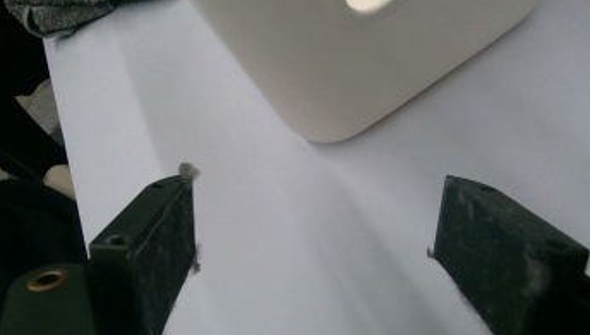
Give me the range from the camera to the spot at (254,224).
21.8cm.
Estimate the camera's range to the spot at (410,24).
16.3cm.
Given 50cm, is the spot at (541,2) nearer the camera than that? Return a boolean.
True
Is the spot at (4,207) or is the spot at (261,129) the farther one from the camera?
The spot at (4,207).
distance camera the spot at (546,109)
19.0cm.
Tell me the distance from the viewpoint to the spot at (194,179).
24.9cm.
